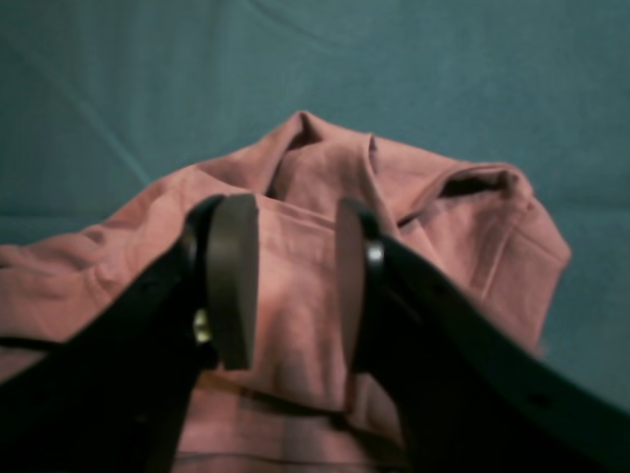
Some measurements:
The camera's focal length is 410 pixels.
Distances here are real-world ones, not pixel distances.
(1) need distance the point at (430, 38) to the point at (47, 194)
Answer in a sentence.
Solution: A string stretched from the point at (430, 38) to the point at (47, 194) would measure 0.247 meters.
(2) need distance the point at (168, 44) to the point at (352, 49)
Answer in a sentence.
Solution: A string stretched from the point at (168, 44) to the point at (352, 49) would measure 0.119 meters.
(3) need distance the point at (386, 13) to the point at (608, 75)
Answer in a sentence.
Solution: A string stretched from the point at (386, 13) to the point at (608, 75) would measure 0.099 meters.
